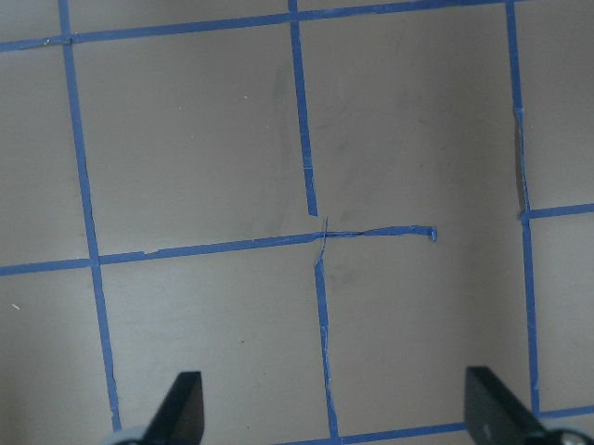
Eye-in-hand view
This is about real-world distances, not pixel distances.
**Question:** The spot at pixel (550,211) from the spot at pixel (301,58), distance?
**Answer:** Roughly 32.6 cm

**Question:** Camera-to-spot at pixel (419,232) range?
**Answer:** Roughly 48.1 cm

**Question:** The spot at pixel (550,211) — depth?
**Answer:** Roughly 48.3 cm

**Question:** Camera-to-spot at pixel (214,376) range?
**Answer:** Roughly 48.6 cm

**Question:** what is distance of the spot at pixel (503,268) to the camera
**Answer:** Roughly 48.6 cm

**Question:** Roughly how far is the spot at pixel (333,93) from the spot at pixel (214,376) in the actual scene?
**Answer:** Roughly 34.2 cm

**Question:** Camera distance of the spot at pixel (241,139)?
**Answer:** Roughly 46.7 cm

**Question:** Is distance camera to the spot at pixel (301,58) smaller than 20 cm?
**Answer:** No

